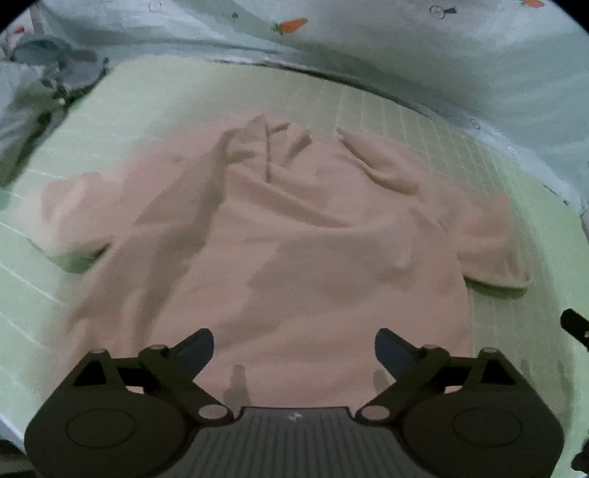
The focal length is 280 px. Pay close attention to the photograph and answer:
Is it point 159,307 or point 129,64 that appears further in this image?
point 129,64

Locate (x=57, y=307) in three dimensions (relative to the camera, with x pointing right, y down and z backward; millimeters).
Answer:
(-216, 35, -187)

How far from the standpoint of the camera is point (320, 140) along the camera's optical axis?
339 millimetres

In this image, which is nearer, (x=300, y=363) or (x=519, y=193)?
(x=300, y=363)

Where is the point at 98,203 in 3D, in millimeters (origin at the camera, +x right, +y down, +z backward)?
(-200, -68, -232)

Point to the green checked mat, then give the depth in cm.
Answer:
[147, 110], 33.3 cm

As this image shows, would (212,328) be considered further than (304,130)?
No

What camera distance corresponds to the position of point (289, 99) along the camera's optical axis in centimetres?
38.3

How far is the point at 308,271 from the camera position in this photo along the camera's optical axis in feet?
0.754

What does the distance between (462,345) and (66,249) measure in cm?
38.5

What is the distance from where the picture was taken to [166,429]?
0.166 feet

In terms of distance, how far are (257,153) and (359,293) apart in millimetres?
180

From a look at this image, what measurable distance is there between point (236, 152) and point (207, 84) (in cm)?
24.2

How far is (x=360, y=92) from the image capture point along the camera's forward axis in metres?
0.437

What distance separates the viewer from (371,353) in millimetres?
209

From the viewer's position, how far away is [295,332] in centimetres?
20.9

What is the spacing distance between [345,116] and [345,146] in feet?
0.281

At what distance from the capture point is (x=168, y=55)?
1.447 ft
